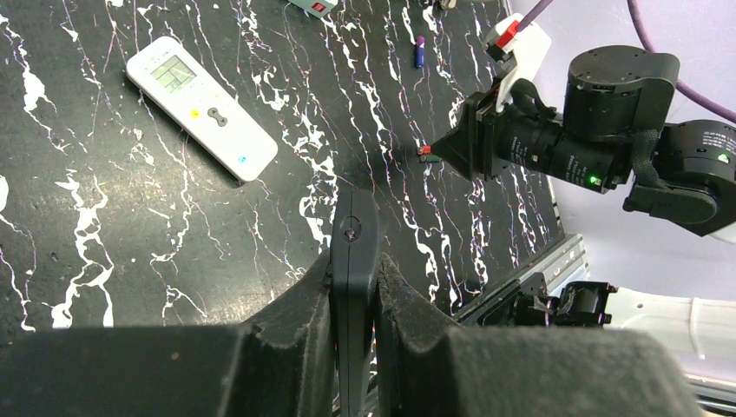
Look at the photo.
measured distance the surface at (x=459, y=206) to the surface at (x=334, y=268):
47 cm
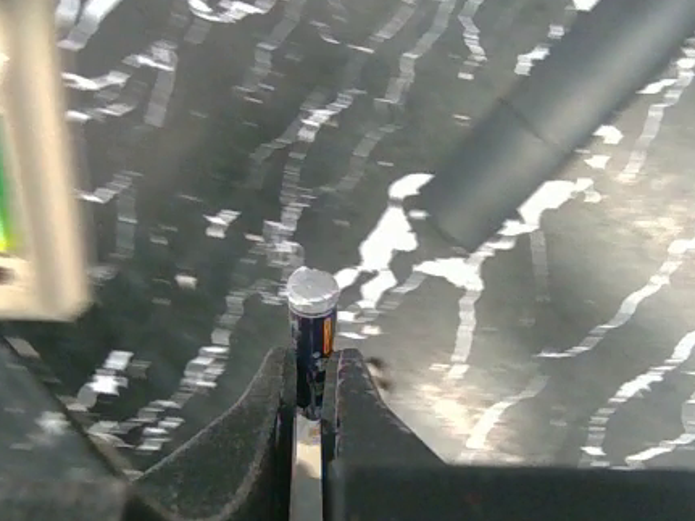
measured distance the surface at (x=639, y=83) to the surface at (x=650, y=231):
6 cm
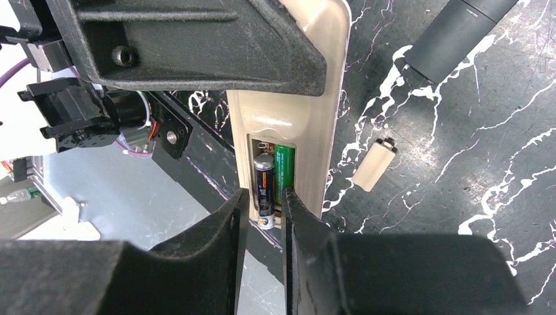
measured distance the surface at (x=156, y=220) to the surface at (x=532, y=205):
55 cm
